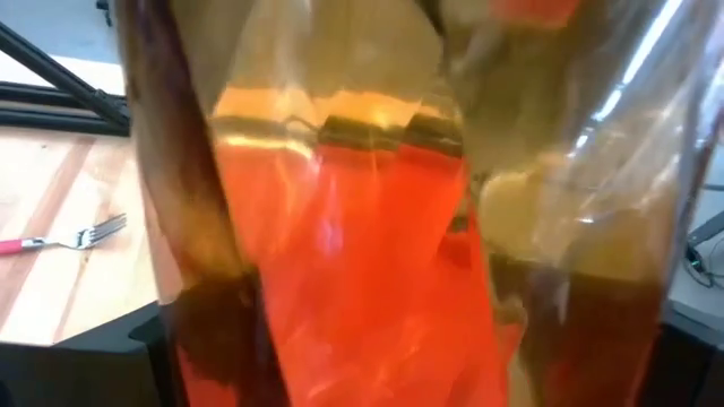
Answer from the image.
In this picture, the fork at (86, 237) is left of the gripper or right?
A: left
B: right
A

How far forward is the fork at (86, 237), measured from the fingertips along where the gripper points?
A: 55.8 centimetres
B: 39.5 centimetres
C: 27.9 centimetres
C

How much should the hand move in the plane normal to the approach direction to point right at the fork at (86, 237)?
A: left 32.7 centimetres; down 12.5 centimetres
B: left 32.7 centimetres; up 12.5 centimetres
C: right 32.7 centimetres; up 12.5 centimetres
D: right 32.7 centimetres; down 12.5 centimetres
A

